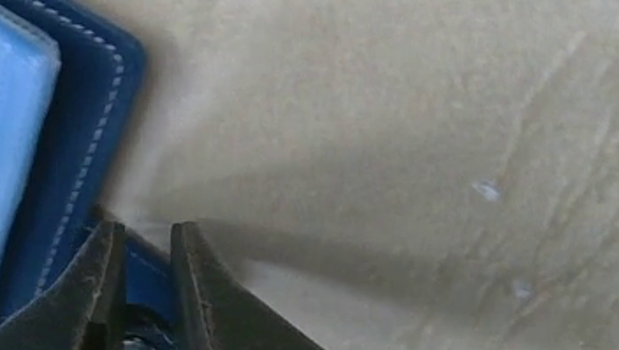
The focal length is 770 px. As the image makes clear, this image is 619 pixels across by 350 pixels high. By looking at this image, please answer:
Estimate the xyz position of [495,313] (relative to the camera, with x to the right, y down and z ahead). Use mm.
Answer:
(32, 25, 145)

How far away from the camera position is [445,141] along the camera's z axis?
0.134 m

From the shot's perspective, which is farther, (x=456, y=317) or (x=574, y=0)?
(x=456, y=317)

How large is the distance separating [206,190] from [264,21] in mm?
36

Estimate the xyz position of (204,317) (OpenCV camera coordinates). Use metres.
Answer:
(-0.013, 0.018, 0.095)

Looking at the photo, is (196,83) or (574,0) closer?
(574,0)

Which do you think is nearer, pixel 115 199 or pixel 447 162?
pixel 447 162

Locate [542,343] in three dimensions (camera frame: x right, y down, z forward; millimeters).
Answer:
(40, 30, 145)

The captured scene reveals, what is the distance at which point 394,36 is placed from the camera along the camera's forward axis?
0.422 feet

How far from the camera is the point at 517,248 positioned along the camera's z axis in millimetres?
139

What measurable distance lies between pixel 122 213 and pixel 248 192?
3.0 centimetres

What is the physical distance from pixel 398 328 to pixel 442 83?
0.049 m

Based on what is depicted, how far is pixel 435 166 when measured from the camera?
0.136 meters

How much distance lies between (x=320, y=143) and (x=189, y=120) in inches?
1.00

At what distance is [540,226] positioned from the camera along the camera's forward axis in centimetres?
13.6

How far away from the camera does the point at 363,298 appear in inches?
5.94

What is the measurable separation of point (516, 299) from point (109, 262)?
0.236 feet

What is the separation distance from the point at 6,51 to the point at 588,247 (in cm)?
10.5

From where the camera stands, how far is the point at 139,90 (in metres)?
0.144

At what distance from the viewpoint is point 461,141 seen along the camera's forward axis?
13.3cm

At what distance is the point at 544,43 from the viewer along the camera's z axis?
12.4cm
